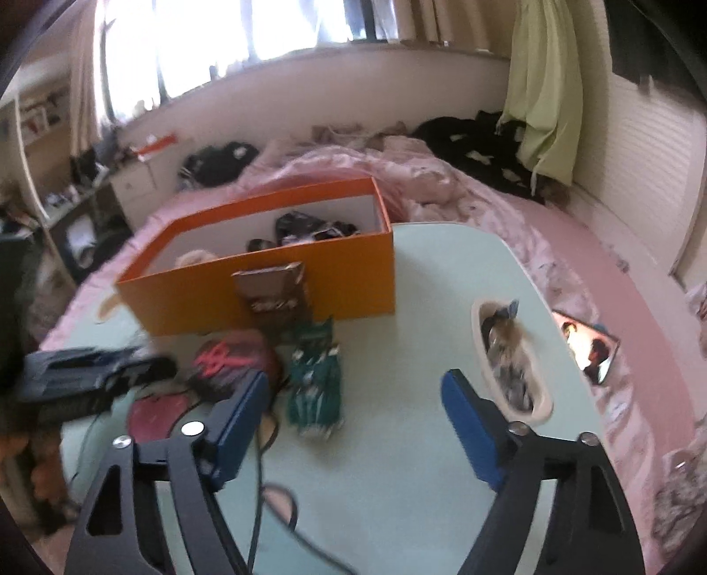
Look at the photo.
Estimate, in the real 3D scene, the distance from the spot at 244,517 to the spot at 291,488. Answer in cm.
3.3cm
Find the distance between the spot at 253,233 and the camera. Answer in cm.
28.4cm
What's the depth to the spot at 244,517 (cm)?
10.1cm
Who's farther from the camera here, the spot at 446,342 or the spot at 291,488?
The spot at 446,342
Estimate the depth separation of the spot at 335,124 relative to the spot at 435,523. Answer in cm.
103.5cm
